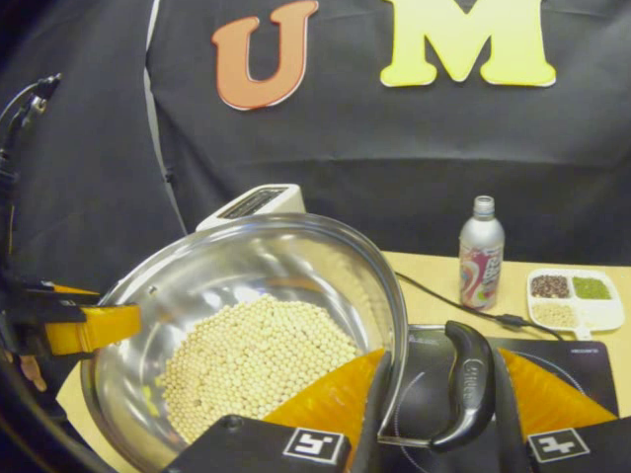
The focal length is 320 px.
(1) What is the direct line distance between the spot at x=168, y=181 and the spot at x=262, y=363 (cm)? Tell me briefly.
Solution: Roughly 79.1 centimetres.
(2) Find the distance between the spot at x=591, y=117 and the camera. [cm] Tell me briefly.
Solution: Roughly 37.4 centimetres.
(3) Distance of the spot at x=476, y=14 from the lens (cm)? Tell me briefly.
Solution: 41.3 centimetres or so.
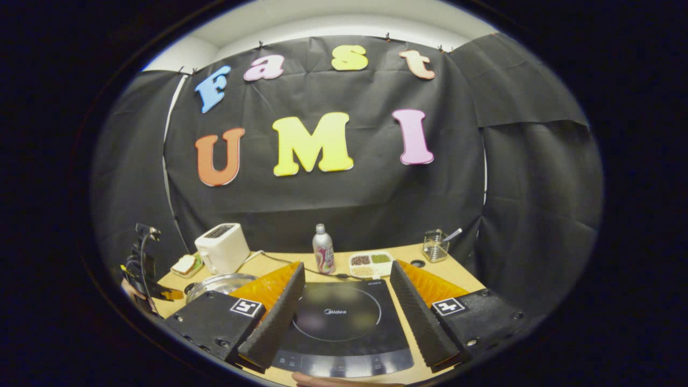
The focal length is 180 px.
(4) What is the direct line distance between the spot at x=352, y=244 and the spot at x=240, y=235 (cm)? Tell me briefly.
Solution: Roughly 50.2 centimetres.
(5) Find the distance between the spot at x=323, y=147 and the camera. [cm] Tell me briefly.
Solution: Roughly 71.8 centimetres.
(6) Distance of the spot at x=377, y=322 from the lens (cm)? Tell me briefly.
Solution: 25.9 centimetres or so.
